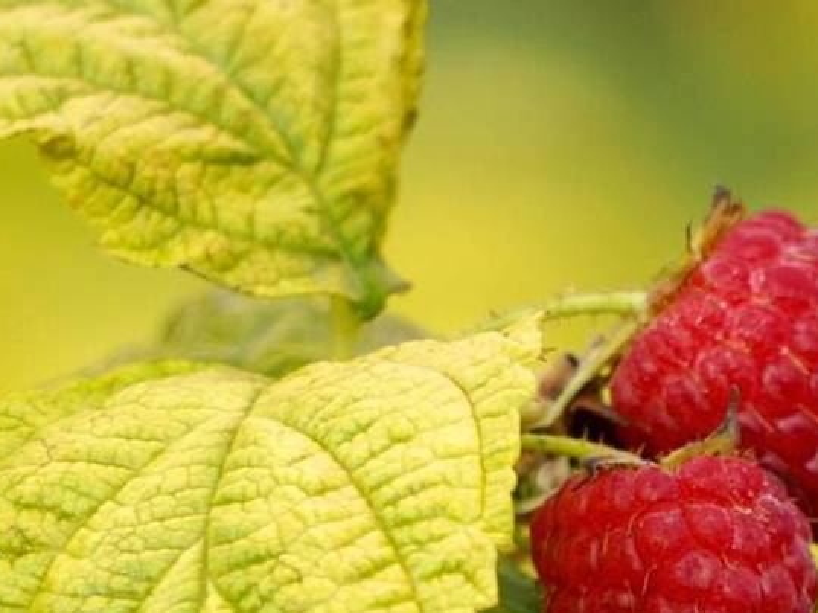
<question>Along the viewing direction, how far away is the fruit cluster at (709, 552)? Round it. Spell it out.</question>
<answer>twenty-two centimetres</answer>
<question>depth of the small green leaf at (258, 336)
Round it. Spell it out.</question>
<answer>twenty-five centimetres</answer>
